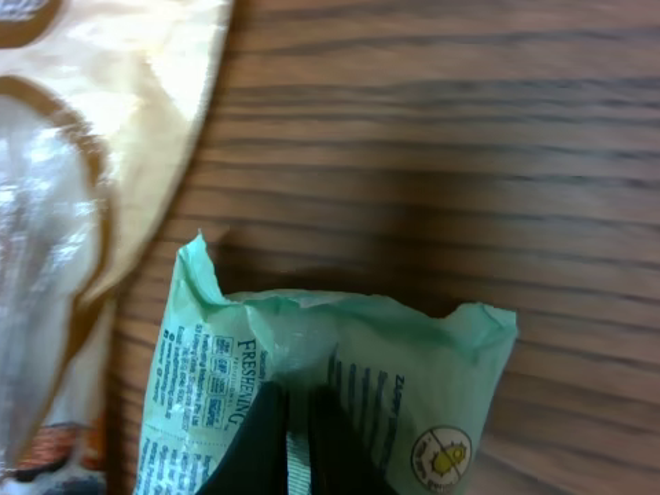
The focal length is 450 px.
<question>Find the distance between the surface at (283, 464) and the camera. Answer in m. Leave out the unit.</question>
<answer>0.063</answer>
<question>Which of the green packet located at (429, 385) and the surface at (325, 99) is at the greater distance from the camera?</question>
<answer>surface at (325, 99)</answer>
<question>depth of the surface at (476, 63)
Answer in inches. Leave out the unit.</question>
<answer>4.1</answer>
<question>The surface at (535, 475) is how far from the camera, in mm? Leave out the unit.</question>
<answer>106</answer>
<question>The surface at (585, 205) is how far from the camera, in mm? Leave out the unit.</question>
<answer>100</answer>
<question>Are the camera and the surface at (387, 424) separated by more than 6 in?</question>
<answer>No</answer>
